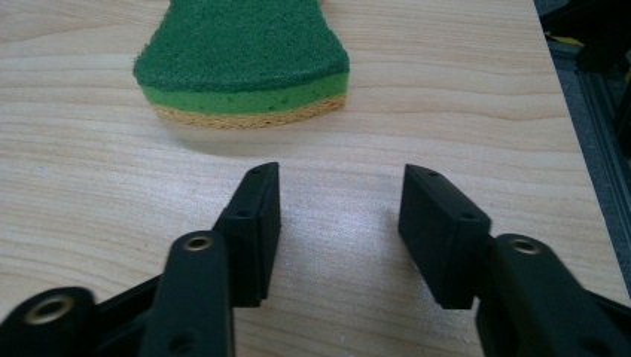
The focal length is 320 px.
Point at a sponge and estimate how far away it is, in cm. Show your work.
Location: (241, 63)
Edges: (134, 63), (347, 63)
Span in pixels = 347 - 134 = 213 px
Actual span ~ 7.5 cm
Distance from the camera = focal length * actual span / span in pixels = 320 * 7.5 / 213 = 11.3 cm
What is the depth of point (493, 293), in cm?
6.6
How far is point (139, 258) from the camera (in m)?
0.106
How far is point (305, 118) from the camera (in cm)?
13.4
